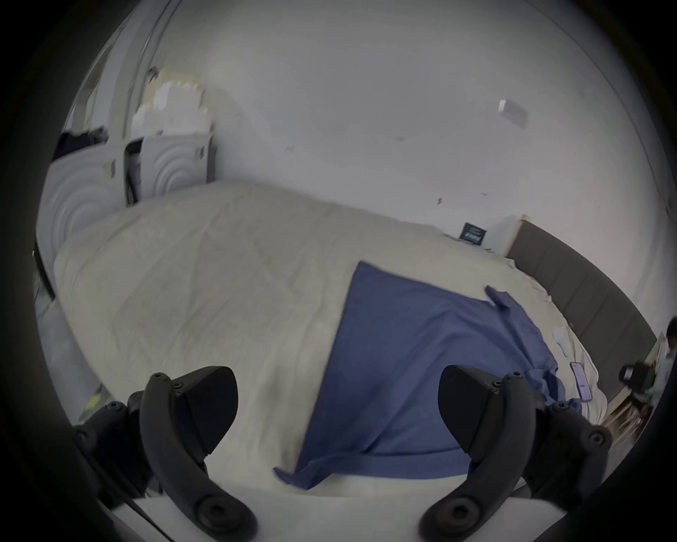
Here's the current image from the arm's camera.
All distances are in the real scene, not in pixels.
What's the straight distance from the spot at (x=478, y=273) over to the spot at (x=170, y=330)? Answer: 934 millimeters
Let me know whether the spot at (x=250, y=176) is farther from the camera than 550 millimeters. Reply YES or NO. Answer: YES
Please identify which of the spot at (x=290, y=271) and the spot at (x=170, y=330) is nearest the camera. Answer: the spot at (x=170, y=330)
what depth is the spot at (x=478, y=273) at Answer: 669 millimeters
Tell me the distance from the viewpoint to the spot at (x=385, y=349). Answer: 320 millimeters
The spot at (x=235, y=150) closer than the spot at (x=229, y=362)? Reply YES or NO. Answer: NO
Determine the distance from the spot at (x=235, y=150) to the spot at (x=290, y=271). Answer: 1268 millimeters
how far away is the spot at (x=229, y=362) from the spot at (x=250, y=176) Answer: 1339 millimeters
